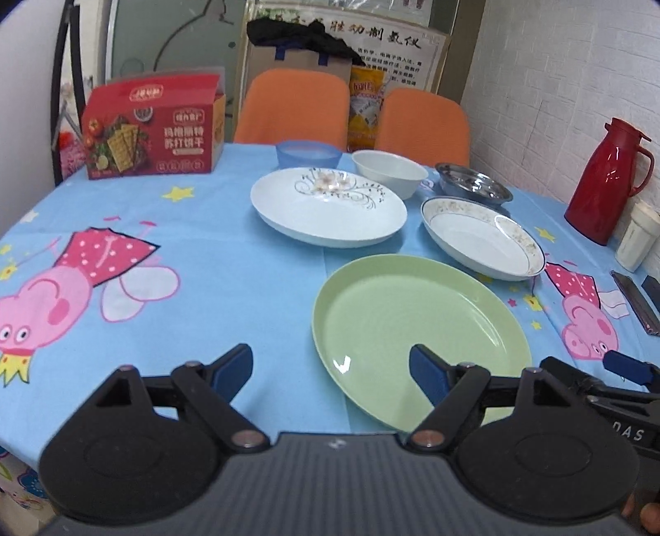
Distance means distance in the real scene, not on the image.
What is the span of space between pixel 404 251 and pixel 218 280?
0.631 feet

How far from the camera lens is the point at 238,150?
1.646 feet

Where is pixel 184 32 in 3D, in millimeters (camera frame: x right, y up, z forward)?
(-740, 1146, 969)

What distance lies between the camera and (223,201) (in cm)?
34.8

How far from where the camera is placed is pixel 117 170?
0.36 metres

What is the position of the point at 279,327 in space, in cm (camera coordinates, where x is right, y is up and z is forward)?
(-4.4, -3.8, 21.7)

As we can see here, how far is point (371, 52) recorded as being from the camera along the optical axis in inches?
44.23

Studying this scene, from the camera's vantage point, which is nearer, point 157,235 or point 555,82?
point 157,235

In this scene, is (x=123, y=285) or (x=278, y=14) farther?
(x=278, y=14)

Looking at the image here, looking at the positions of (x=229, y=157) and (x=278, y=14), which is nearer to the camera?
(x=229, y=157)

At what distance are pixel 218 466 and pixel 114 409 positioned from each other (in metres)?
0.04

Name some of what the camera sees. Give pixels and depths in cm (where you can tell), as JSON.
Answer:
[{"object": "white flower-print plate", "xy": [328, 205], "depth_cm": 37.5}, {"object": "gold-rimmed white plate", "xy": [480, 237], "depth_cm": 38.2}, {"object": "steel bowl", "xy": [472, 185]}, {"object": "red cracker box", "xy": [154, 130], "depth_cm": 34.5}, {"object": "white bowl", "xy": [390, 171]}, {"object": "green plate", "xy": [421, 326], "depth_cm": 24.0}]

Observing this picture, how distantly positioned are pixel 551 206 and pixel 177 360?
79.6 centimetres

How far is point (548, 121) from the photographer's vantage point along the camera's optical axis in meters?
0.72

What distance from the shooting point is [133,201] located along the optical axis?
321 millimetres

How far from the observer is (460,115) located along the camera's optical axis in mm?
954

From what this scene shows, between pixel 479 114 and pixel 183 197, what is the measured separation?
127.6cm

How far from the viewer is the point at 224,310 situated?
21.8 centimetres
